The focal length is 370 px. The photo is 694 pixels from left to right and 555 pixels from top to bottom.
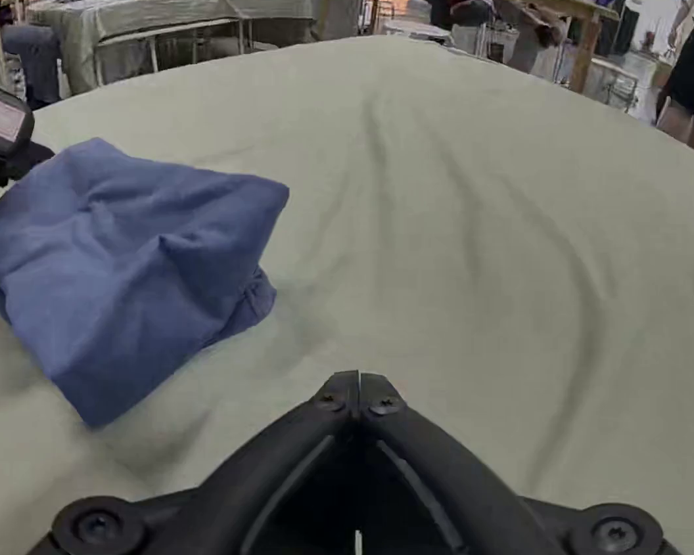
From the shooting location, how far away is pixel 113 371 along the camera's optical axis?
0.524ft

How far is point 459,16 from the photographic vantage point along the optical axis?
6.463 ft

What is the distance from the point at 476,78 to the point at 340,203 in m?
0.579

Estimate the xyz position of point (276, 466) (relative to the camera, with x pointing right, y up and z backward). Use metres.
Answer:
(-0.014, -0.038, -0.069)

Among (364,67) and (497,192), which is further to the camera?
(364,67)

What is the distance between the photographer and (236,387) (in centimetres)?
19.6

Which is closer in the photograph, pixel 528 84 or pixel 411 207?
pixel 411 207

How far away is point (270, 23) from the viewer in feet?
5.343

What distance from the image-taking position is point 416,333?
9.09 inches

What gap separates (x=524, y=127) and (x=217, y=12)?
138.0 centimetres

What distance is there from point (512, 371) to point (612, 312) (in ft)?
0.373

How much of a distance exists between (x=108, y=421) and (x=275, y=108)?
0.426 metres

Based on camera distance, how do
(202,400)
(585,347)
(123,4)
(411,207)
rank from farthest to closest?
(123,4), (411,207), (585,347), (202,400)

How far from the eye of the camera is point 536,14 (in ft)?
5.455

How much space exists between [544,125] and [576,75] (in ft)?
3.947

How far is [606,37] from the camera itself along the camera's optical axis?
4.918 m

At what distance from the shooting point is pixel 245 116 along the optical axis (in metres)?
0.440

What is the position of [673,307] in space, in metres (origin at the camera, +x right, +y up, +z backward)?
(0.288, -0.041, -0.250)

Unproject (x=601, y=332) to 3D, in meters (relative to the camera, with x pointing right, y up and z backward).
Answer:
(0.184, -0.047, -0.233)

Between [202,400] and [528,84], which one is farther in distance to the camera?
[528,84]

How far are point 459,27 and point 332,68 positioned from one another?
2238mm

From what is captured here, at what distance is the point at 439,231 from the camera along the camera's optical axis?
30.3 centimetres

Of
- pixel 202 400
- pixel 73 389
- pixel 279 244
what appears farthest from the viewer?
pixel 279 244
